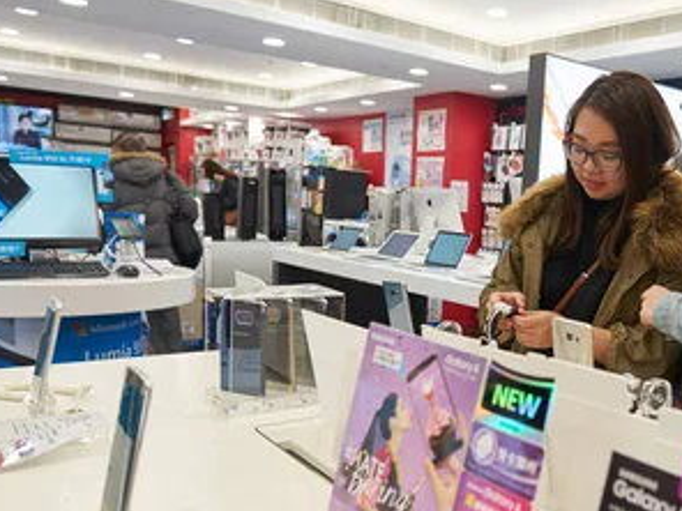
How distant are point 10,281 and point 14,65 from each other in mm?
9295

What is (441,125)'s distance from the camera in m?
9.44

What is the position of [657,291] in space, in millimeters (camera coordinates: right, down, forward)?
(539, 60, 1099)

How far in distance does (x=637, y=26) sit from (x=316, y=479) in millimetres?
6306

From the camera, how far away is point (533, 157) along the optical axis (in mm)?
3378

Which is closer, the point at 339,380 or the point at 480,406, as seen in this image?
the point at 480,406

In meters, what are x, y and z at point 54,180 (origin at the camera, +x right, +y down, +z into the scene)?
(-1.13, -0.30, 3.10)

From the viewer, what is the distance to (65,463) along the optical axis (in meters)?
1.29

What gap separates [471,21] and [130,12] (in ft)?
10.5

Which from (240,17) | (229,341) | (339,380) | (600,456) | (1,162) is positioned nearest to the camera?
(600,456)

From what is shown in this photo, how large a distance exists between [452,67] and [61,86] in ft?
24.5

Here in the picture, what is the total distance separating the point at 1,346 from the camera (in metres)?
3.01

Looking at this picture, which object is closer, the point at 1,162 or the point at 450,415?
the point at 450,415

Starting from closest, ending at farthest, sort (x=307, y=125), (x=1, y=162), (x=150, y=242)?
1. (x=1, y=162)
2. (x=150, y=242)
3. (x=307, y=125)

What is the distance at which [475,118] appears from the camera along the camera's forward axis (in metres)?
9.33

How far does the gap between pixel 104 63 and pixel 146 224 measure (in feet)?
24.6

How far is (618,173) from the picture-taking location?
4.63ft

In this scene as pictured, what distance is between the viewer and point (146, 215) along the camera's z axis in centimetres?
483

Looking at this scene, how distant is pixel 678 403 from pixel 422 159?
8816 mm

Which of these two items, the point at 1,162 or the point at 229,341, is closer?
the point at 229,341

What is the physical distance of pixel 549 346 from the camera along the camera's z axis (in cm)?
139

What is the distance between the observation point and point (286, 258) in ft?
17.1

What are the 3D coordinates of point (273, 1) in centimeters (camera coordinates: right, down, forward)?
(-56, -226, 643)
